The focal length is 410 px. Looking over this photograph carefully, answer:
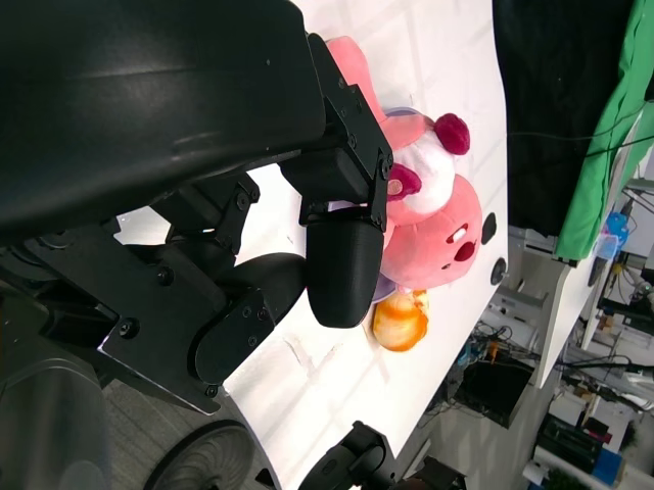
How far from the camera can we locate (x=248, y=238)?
31.1 centimetres

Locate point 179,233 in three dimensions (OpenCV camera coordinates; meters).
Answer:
(-0.050, -0.004, 0.132)

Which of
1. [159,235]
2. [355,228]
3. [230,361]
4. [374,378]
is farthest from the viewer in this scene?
[374,378]

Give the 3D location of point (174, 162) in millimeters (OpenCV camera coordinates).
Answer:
(-25, -13, 64)

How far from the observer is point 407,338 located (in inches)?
18.76

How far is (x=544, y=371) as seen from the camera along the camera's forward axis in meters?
1.350

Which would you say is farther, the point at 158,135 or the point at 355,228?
the point at 355,228

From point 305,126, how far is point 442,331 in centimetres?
64.4

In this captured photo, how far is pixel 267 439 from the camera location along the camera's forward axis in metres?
0.400

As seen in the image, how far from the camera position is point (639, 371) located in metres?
1.964

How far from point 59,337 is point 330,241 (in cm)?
7.8

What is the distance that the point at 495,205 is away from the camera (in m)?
0.693

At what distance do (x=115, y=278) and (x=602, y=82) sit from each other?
91.0 centimetres

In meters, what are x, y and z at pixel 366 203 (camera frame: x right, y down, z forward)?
(0.011, -0.014, 0.138)

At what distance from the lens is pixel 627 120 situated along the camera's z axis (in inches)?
34.21

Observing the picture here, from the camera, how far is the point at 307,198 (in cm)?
13.8

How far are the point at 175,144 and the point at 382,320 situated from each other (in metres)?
0.430

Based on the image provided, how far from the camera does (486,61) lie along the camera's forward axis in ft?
1.729

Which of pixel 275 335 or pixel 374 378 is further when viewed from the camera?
pixel 374 378

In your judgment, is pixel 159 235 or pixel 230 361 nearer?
pixel 230 361

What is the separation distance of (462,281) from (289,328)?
1.301 ft

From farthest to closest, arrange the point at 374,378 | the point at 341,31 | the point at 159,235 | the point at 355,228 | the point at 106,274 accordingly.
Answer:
the point at 374,378
the point at 341,31
the point at 159,235
the point at 355,228
the point at 106,274

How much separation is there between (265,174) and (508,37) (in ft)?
2.292
